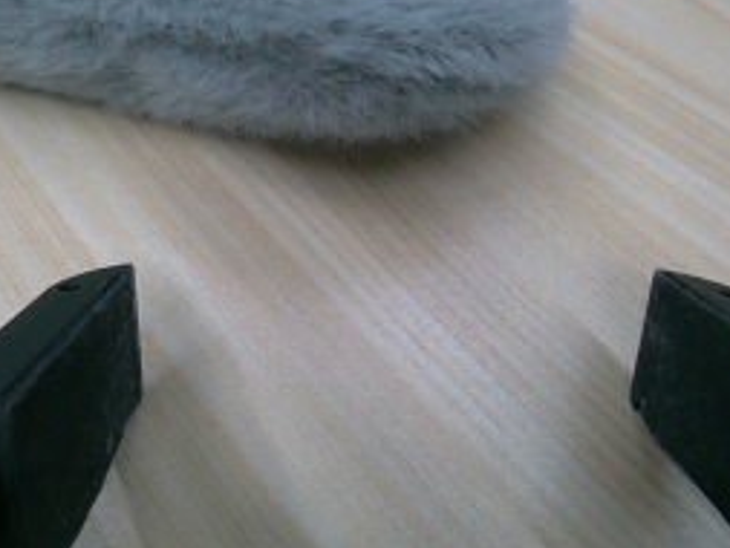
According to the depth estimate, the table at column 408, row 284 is 4.5 in from the camera.
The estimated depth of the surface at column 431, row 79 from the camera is 4.1 in.
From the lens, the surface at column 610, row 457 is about 4.0 in away.
